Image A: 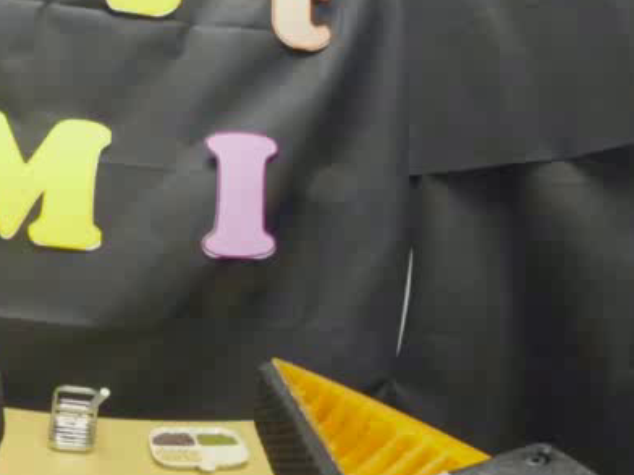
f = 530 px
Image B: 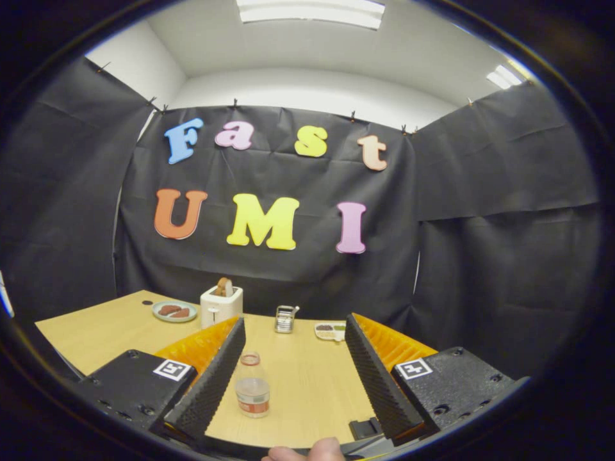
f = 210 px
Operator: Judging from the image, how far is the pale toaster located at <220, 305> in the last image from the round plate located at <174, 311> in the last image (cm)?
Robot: 26.9 cm.
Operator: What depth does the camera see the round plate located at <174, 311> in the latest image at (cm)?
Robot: 65.9 cm.
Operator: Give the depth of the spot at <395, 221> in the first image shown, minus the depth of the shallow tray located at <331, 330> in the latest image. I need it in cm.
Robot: 53.4 cm.
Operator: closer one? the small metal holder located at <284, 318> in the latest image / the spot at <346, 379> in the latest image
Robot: The spot at <346, 379> in the latest image.
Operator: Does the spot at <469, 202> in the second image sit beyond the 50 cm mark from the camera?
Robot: Yep.
